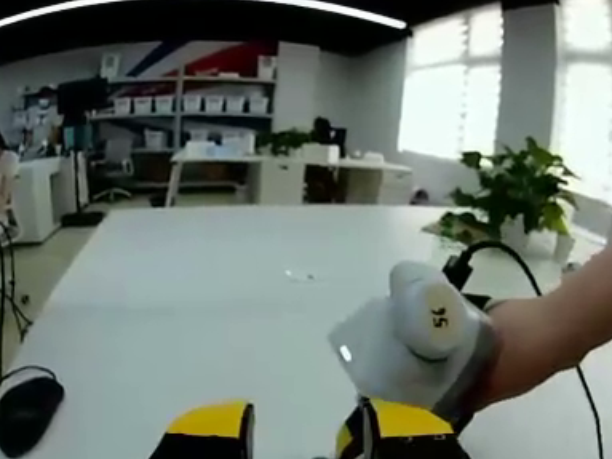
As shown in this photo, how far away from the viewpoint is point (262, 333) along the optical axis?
1.461ft

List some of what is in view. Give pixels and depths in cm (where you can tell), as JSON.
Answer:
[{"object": "potted plant", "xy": [512, 192], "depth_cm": 81.8}, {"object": "black mouse", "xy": [27, 410]}]

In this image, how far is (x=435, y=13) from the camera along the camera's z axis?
3.44m

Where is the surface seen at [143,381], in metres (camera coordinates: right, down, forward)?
(-0.186, 0.169, 0.324)

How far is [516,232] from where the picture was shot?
0.86 metres

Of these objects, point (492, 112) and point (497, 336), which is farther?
point (492, 112)

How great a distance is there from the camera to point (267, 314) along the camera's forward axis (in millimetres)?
495

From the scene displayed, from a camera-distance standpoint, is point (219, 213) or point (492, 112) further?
point (492, 112)

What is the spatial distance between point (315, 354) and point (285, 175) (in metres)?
2.76

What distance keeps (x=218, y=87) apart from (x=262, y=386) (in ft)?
17.93

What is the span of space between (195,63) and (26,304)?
4555 millimetres

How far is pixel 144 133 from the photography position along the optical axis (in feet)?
15.70

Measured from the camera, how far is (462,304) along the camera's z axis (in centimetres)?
14.1

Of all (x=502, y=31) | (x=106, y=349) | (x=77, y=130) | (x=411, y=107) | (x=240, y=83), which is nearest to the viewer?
(x=106, y=349)

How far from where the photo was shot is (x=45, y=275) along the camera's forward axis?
81.47 inches

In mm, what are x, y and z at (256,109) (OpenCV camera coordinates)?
(-799, -1961, 5253)

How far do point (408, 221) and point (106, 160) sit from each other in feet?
15.80

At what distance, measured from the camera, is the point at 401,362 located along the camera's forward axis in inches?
5.57
